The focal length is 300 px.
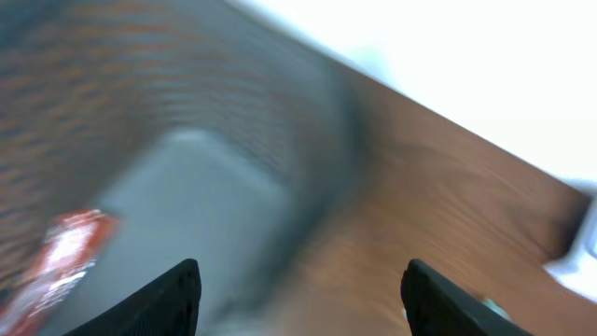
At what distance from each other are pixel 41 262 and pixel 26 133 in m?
0.182

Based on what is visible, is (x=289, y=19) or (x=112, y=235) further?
(x=289, y=19)

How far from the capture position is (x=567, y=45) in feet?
1.128

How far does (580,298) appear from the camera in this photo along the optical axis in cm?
44.0

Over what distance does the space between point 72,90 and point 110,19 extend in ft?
0.263

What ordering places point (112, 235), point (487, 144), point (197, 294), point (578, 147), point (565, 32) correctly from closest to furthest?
point (197, 294)
point (565, 32)
point (112, 235)
point (578, 147)
point (487, 144)

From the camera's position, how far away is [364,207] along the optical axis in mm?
469

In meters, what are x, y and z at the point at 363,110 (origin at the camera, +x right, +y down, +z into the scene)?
(0.109, -0.101, 0.529)

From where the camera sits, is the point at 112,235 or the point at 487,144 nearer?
the point at 112,235

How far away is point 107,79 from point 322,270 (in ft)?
1.167

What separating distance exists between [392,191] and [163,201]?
1.119 feet

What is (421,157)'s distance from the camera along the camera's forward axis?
0.505m

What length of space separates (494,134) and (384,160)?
7.51 inches

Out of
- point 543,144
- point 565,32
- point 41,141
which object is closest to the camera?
point 41,141

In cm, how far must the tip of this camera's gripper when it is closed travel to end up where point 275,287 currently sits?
34.0

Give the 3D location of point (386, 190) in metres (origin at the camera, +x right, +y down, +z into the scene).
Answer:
(0.136, 0.035, 0.481)

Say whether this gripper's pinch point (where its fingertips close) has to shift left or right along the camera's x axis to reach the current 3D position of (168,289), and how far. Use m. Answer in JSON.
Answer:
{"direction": "left", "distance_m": 0.032}

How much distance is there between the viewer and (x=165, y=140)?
0.445 metres

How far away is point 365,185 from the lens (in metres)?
0.482

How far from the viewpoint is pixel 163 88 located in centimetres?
37.0

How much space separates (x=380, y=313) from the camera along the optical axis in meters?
0.418

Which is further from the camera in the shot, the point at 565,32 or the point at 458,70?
the point at 458,70

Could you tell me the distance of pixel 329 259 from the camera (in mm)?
439

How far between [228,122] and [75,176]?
0.197 m

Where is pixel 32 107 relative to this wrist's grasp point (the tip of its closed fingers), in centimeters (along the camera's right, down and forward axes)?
(-24.5, -8.9, 17.9)

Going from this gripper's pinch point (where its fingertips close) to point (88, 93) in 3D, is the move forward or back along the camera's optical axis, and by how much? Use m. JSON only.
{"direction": "forward", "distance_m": 0.216}

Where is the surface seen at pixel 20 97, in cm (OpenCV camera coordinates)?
(-24.5, -6.2, 26.2)
